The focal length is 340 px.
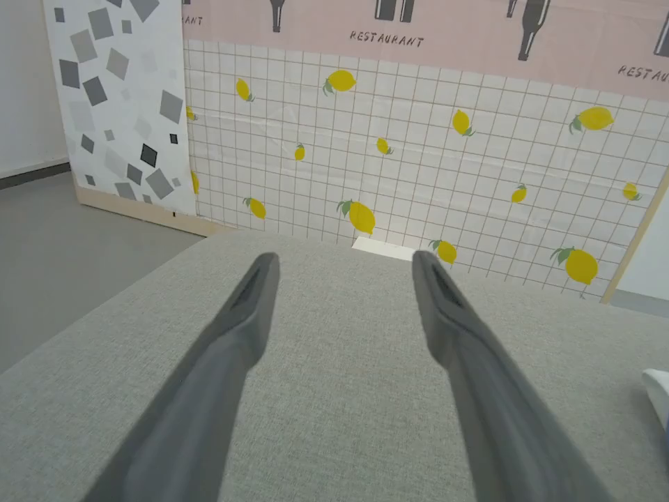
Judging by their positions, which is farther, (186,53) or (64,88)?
(64,88)

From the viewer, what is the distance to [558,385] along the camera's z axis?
29.0cm

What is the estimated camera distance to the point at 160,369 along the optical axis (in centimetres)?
27.2

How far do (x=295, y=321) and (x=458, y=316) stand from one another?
0.246 meters

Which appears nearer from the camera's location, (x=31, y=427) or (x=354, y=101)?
(x=31, y=427)

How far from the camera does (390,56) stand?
2.660 ft

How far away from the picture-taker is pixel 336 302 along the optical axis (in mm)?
366

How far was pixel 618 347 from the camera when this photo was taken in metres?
0.347

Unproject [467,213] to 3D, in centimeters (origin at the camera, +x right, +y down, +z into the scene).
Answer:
(35.6, -10.2, 92.1)

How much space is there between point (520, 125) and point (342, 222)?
527mm

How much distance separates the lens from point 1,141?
1.344 m

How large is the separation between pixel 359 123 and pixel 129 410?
829 millimetres

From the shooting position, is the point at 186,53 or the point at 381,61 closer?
the point at 381,61

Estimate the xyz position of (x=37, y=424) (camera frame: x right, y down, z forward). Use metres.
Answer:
(-0.199, 0.117, 0.223)

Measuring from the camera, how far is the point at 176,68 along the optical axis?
3.188 feet

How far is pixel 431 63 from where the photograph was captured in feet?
2.603

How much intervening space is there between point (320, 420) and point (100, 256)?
1.130 metres

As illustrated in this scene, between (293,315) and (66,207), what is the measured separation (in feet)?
4.920

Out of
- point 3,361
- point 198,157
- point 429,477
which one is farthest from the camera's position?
point 198,157

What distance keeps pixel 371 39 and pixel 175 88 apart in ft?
1.968

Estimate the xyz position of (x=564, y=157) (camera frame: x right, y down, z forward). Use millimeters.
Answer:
(544, -223, 797)

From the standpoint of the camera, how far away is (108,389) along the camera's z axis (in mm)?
252

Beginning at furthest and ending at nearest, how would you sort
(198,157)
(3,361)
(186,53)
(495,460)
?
(198,157) → (186,53) → (3,361) → (495,460)
